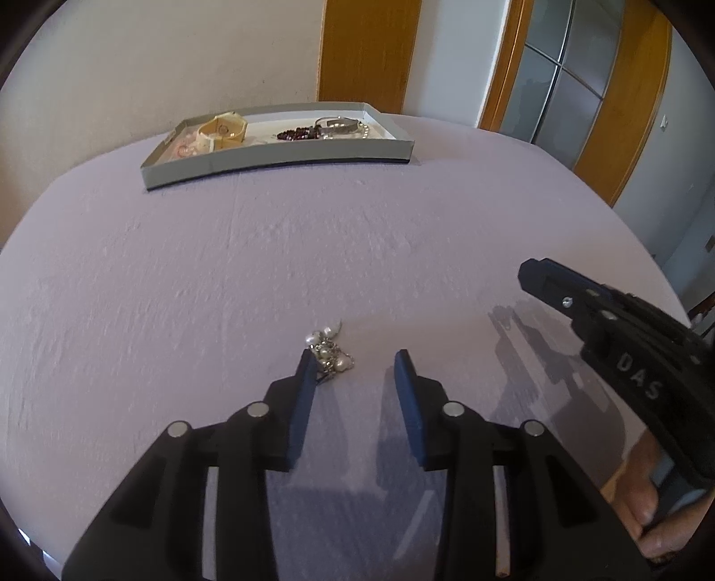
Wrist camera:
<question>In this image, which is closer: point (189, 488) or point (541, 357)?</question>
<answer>Point (189, 488)</answer>
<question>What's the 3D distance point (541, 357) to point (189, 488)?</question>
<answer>Around 19 centimetres</answer>
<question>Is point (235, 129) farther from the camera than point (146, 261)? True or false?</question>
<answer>True</answer>
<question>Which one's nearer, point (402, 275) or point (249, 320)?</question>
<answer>Point (249, 320)</answer>
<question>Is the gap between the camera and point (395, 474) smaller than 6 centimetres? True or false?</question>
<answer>False</answer>
